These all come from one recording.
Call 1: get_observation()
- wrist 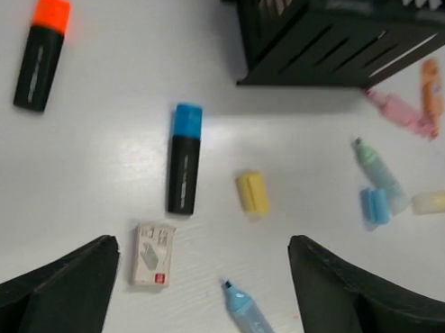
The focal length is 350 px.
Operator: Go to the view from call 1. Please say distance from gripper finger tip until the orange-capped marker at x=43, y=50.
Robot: 24.1cm
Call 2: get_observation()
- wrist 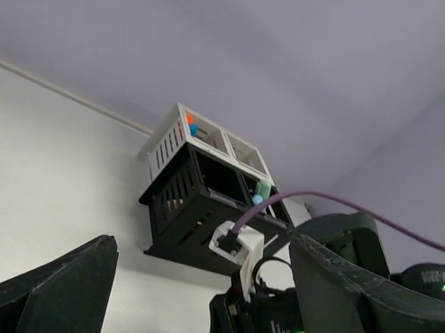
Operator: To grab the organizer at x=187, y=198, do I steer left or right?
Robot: Left
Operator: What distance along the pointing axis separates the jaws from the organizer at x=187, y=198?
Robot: 20.1cm
